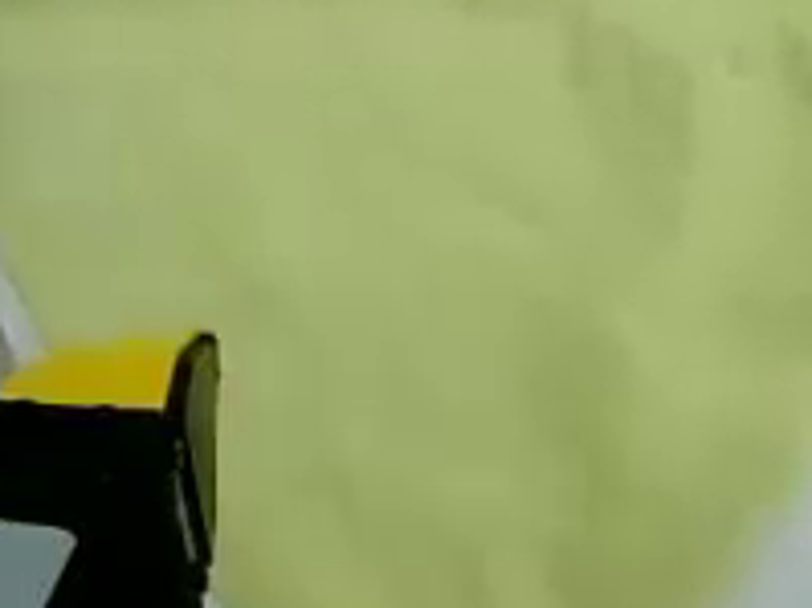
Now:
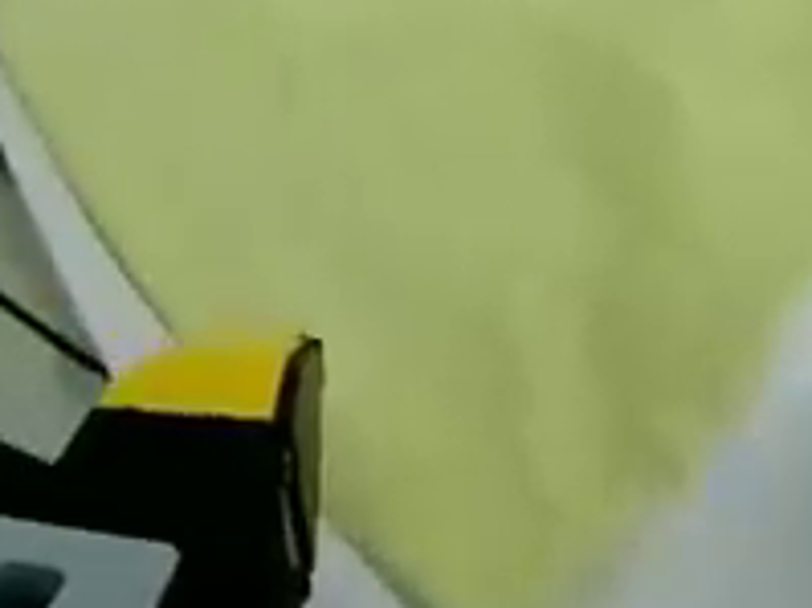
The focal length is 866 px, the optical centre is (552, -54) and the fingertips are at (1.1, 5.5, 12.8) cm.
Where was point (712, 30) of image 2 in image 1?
[670, 290]
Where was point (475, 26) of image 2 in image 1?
[446, 274]
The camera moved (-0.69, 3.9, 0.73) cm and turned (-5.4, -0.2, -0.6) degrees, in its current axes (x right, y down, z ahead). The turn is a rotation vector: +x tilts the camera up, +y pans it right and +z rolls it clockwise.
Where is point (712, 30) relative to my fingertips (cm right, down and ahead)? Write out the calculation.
Same point in image 1: (670, 290)
Lens distortion: too large to triangulate
Depth ≈ 16.6 cm
Right of the camera = (x − centre x) × depth ÷ focal length = (712 − 552) × 16.6 ÷ 866 = 3.1 cm
Down from the camera = (y − centre y) × depth ÷ focal length = (30 − (-54)) × 16.6 ÷ 866 = 1.6 cm
Offset = (right, down, depth) − fingertips = (3.1, 1.6, 16.6) − (1.1, 5.5, 12.8) = (2.0, -3.9, 3.8) cm
Between the fingers? no
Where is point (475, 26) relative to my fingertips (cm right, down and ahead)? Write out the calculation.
Same point in image 1: (446, 274)
Lens distortion: too large to triangulate
Depth ≈ 18.0 cm
Right of the camera = (x − centre x) × depth ÷ focal length = (475 − 552) × 18.0 ÷ 866 = -1.6 cm
Down from the camera = (y − centre y) × depth ÷ focal length = (26 − (-54)) × 18.0 ÷ 866 = 1.7 cm
Offset = (right, down, depth) − fingertips = (-1.6, 1.7, 18.0) − (1.1, 5.5, 12.8) = (-2.7, -3.8, 5.2) cm
Between the fingers? no
